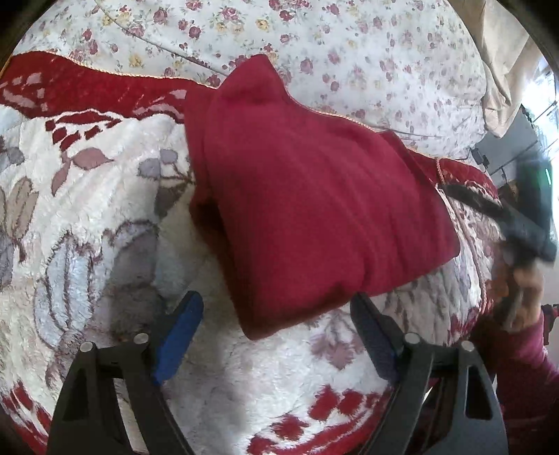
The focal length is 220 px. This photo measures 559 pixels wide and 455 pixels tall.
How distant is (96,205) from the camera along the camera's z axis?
125mm

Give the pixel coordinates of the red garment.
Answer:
(314,210)

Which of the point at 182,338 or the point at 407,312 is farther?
the point at 407,312

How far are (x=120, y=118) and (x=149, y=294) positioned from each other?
8.52 inches

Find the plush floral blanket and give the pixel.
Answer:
[87,228]

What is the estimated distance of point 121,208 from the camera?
0.405 ft

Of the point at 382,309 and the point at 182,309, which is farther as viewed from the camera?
the point at 382,309

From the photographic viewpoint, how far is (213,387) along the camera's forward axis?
0.107m

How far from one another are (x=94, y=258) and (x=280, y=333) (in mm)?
140

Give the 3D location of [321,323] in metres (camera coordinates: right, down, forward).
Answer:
(0.034, 0.068, 0.151)

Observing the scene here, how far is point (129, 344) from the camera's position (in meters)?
0.062

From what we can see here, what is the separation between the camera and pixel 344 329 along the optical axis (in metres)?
0.157

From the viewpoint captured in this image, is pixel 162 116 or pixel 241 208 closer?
pixel 241 208

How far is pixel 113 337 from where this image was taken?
0.286 feet

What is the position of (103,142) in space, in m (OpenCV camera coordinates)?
(-0.181, -0.096, 0.155)

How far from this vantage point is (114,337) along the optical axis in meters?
0.087

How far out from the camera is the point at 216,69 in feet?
0.837

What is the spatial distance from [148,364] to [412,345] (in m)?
0.099

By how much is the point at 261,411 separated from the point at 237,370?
0.038m
